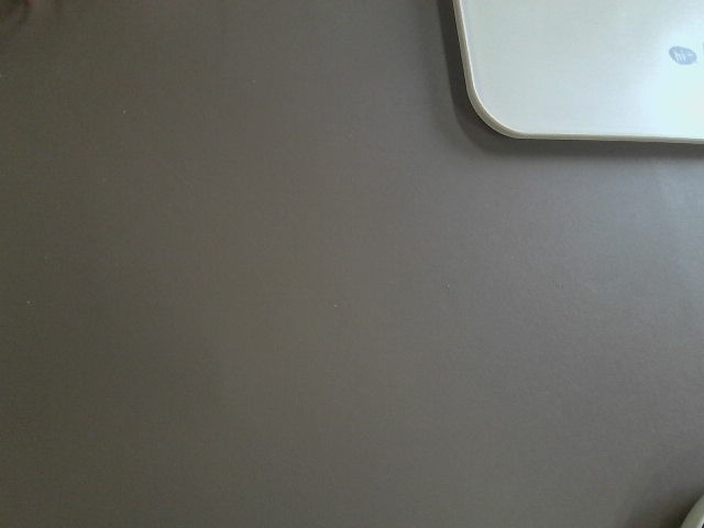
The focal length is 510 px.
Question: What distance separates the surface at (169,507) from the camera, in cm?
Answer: About 24.1 centimeters

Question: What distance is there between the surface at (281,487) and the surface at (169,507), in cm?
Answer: About 5.3 centimeters

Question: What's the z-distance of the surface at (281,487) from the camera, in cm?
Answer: About 25.5 centimeters

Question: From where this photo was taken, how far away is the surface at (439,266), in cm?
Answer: About 30.5 centimeters

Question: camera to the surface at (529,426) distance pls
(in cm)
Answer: About 29.9 centimeters

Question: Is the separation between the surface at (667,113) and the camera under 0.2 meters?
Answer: Nope

